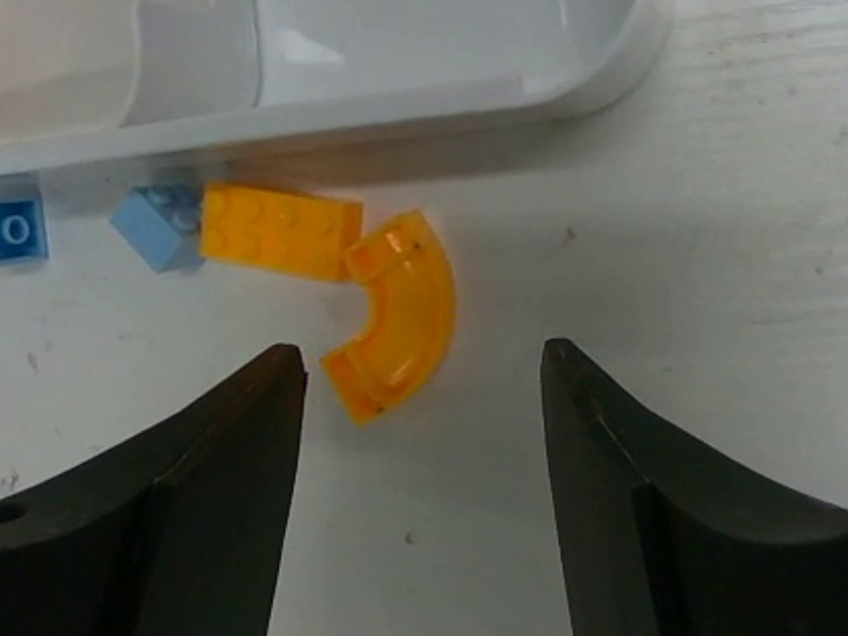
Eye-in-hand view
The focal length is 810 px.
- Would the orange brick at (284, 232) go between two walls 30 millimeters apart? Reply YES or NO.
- YES.
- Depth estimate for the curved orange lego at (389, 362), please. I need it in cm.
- Depth: 16.1 centimeters.
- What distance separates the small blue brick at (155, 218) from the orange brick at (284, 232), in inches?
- Somewhere around 1.1 inches.
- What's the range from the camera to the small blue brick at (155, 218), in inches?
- Its depth is about 6.5 inches.
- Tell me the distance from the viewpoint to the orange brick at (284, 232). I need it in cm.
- It's roughly 16.2 centimeters from the lens.
